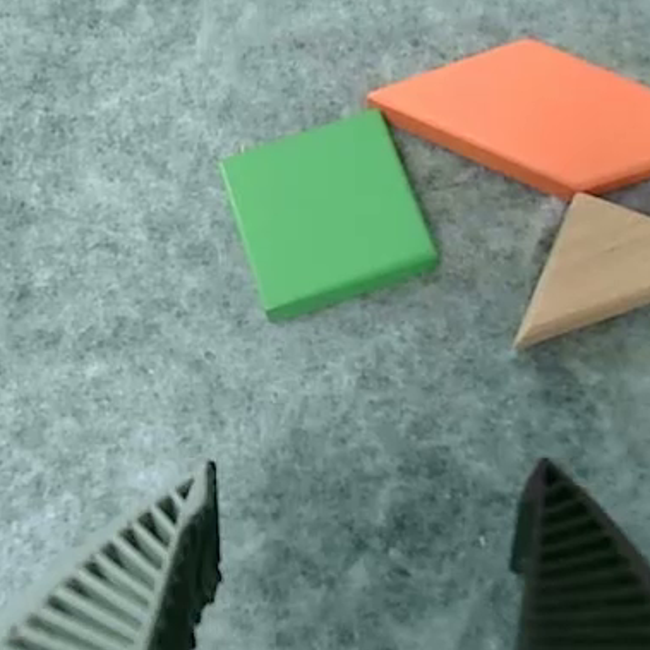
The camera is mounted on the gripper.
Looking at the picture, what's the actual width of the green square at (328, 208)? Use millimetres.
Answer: 32
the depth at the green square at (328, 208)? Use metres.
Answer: 0.144
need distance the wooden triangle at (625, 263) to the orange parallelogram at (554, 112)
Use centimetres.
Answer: 3.2
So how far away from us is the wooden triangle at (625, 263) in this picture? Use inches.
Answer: 5.4
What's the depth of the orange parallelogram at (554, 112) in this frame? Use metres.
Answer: 0.147
